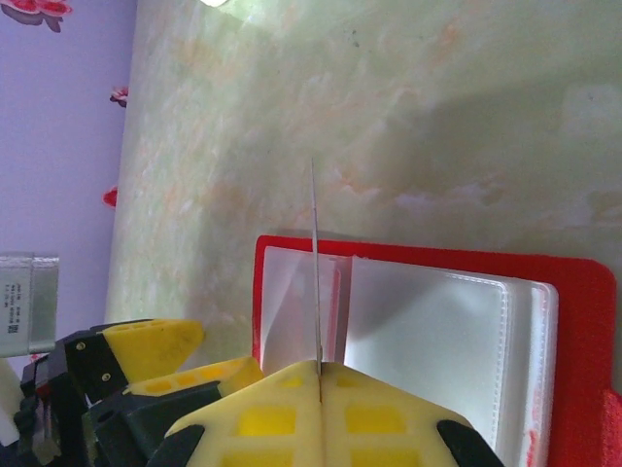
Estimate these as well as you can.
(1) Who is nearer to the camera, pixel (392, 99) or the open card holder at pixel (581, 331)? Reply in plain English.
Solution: The open card holder at pixel (581, 331) is closest.
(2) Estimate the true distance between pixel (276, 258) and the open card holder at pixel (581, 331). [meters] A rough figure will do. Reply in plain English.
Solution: The distance is about 0.13 m.
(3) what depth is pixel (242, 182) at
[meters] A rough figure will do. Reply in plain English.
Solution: Its depth is about 0.25 m.
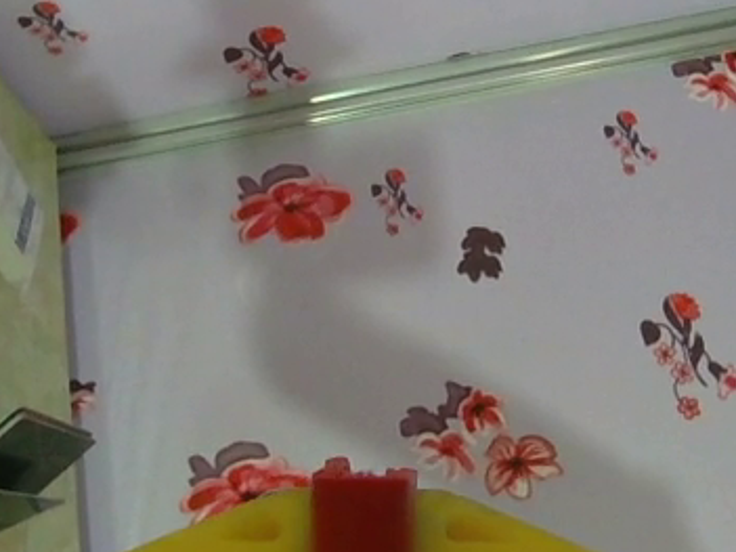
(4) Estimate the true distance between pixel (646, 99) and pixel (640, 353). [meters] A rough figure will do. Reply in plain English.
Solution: The distance is about 0.27 m.
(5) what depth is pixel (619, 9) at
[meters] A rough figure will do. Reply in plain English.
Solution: Its depth is about 0.82 m.
